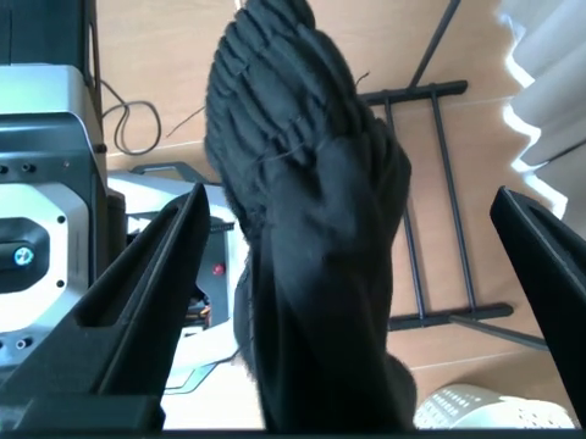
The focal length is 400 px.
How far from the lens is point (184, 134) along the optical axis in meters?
1.398

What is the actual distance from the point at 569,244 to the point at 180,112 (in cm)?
143.0

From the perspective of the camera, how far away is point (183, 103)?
141.8cm

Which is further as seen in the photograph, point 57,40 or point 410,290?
point 410,290

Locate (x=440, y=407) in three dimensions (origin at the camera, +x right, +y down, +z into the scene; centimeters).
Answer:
(40.5, 52.3, 105.1)

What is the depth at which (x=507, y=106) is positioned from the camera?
1331mm

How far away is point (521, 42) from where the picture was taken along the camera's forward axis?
126.6 cm

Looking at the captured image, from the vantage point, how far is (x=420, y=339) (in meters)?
1.237

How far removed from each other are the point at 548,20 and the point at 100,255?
1.342 metres

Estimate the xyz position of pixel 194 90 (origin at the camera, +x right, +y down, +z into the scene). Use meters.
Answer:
(-0.351, -0.458, 1.422)

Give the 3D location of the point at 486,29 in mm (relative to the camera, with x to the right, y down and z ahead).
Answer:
(706, -696, 1382)

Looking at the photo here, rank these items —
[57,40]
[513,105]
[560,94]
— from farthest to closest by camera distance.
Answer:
[513,105] > [560,94] > [57,40]

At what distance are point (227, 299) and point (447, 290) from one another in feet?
2.325

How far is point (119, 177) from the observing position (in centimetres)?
113.6

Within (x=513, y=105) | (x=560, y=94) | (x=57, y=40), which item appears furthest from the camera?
(x=513, y=105)

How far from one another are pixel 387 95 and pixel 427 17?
36.5 cm

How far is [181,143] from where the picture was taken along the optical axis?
1.394 m

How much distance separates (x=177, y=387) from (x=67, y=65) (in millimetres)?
870

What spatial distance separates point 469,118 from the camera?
52.46 inches

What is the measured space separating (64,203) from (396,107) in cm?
117.4

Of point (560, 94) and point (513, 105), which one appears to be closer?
point (560, 94)

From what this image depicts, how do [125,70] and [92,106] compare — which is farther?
[125,70]

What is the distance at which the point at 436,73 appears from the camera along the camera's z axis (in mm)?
1365
